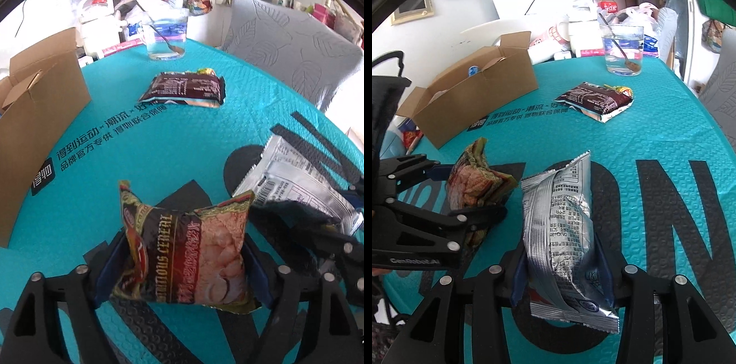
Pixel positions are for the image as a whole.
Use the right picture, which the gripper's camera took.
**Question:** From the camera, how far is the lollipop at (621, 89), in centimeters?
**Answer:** 19.6

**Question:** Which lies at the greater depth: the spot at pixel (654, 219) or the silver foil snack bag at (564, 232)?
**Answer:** spot at pixel (654, 219)

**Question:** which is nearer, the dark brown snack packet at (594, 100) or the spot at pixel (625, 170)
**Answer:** spot at pixel (625, 170)

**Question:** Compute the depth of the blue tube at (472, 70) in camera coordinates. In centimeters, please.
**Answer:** 31.4

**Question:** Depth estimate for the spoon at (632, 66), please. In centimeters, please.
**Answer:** 24.9

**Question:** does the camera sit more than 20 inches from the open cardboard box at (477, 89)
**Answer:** No

